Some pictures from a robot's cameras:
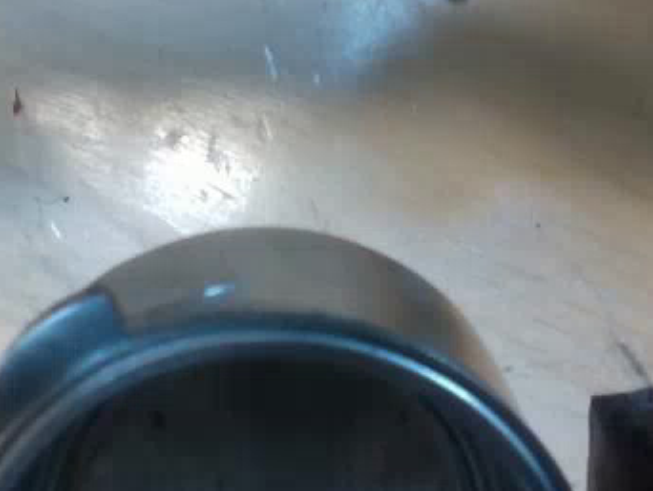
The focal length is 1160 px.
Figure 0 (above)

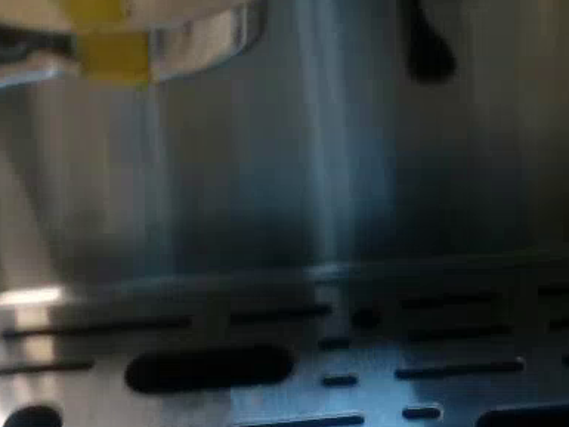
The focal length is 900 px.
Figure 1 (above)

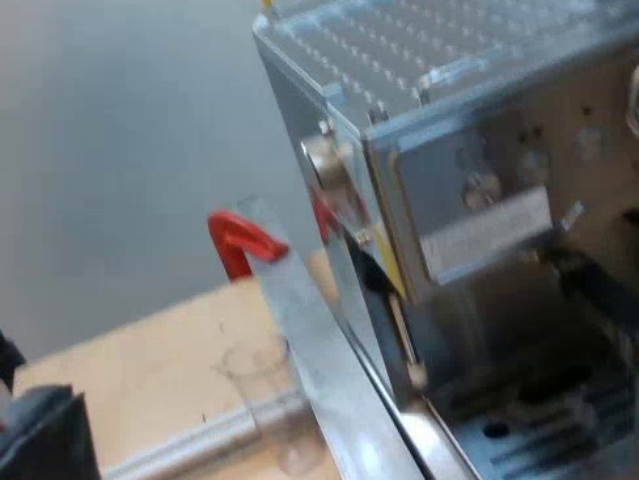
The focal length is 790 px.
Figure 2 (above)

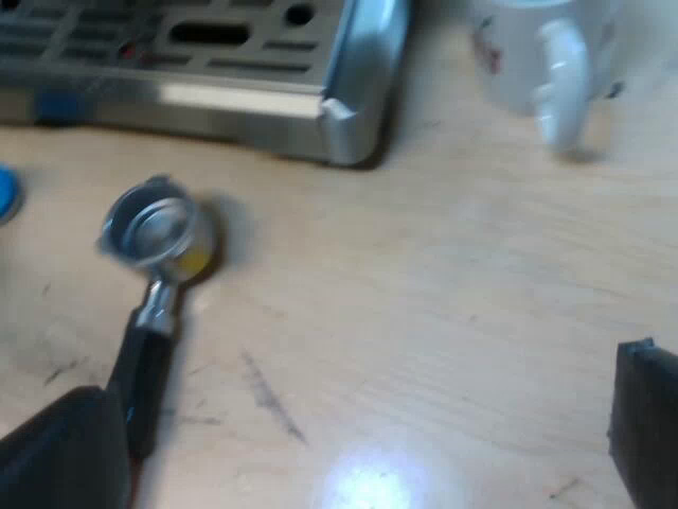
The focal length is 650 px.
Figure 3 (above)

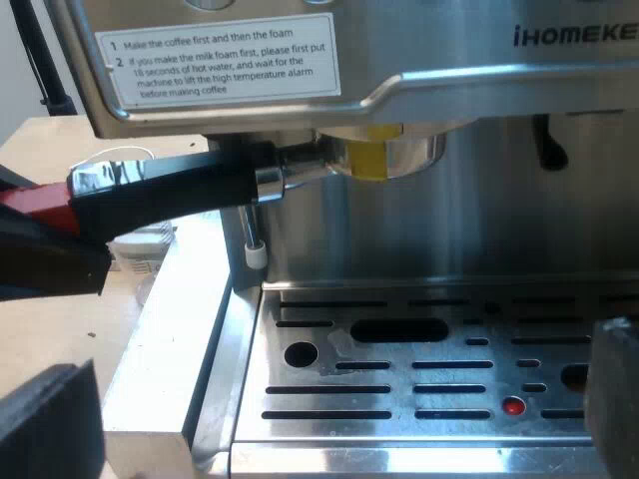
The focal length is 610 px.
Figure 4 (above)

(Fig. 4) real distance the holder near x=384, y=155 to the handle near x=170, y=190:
87 millimeters
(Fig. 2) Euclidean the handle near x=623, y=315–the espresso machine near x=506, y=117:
117 millimeters
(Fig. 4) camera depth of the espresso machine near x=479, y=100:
188 millimeters
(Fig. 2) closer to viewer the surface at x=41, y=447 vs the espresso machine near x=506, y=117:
the surface at x=41, y=447
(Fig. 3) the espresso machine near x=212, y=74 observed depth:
389 millimeters
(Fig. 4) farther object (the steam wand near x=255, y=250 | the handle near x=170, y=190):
the steam wand
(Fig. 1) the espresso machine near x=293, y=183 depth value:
308 millimeters
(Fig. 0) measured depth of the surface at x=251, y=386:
129 millimeters
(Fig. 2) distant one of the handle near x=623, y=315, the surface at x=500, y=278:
the surface at x=500, y=278
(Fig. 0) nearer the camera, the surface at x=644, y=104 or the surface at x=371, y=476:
the surface at x=371, y=476
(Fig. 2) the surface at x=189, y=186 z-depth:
1504 millimeters
